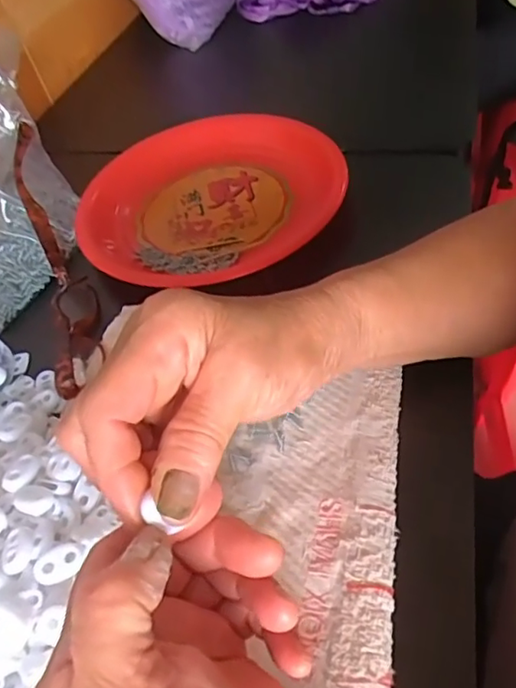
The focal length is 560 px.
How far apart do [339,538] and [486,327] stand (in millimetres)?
139

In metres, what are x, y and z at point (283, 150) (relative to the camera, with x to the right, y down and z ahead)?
(0.024, -0.182, 0.515)

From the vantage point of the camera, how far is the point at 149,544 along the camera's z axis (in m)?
0.20

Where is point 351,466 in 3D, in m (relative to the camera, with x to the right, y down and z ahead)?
(0.052, 0.066, 0.313)

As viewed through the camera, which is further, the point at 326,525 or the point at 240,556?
the point at 326,525

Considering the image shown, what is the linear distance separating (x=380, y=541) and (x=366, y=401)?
0.08 m

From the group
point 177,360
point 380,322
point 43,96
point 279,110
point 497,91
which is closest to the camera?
point 177,360

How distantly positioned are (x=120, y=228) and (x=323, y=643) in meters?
0.34

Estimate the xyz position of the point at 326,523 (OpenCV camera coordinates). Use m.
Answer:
(0.036, 0.091, 0.299)

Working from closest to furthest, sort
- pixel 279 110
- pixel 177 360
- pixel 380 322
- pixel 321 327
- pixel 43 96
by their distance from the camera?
pixel 177 360 < pixel 321 327 < pixel 380 322 < pixel 43 96 < pixel 279 110

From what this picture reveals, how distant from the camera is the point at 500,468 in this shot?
1073mm

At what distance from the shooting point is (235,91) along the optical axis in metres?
0.86

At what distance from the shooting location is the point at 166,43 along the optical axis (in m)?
0.75

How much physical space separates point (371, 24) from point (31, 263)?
0.58 m

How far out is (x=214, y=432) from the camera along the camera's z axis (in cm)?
22.2

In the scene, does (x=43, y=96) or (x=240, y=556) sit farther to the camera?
(x=43, y=96)

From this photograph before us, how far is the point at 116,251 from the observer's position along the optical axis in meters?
0.45

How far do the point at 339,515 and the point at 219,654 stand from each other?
9.5cm

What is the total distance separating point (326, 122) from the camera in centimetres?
93.0

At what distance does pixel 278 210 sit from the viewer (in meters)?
0.47

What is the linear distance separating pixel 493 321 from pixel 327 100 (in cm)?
69.1

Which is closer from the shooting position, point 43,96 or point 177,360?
point 177,360

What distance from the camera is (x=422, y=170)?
0.51m
